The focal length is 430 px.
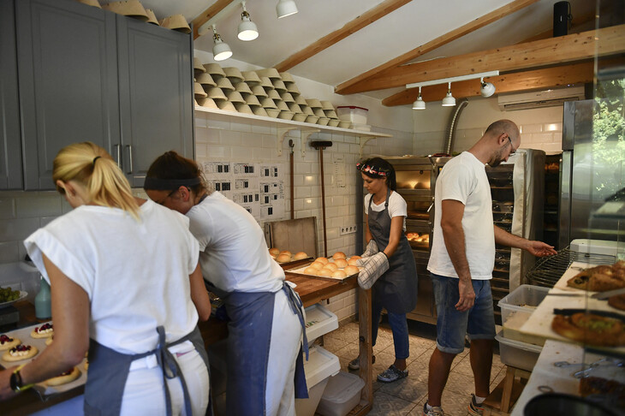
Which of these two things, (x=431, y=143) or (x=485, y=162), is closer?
(x=485, y=162)

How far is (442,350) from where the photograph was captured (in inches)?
107

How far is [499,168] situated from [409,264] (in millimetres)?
1442

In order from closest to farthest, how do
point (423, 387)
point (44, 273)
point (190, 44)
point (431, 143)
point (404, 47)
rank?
point (44, 273) < point (190, 44) < point (423, 387) < point (404, 47) < point (431, 143)

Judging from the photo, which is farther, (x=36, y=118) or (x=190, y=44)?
(x=190, y=44)

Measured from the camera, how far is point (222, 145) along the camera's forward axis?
3496 mm

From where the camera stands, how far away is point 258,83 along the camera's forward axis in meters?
3.46

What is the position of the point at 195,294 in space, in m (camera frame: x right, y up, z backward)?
(-0.48, -0.36, -1.77)

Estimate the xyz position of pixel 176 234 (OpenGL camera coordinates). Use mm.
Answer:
(-495, -98, -1554)

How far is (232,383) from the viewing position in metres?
2.13

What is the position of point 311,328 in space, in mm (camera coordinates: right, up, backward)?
(-8, -752, -2662)

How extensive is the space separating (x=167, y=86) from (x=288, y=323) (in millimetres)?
1559

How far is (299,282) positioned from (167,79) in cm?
155

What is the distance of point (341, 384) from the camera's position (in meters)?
3.06

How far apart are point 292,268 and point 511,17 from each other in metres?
3.12

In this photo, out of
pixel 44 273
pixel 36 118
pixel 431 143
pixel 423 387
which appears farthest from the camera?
pixel 431 143

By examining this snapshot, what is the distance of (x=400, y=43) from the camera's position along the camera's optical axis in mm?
4055

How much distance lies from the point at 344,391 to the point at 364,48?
2986 mm

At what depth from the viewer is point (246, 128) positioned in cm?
368

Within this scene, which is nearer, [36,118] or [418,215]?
[36,118]

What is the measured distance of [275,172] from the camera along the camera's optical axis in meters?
3.99

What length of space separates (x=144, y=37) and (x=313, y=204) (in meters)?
2.43

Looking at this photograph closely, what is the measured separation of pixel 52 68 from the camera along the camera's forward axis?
6.87 feet
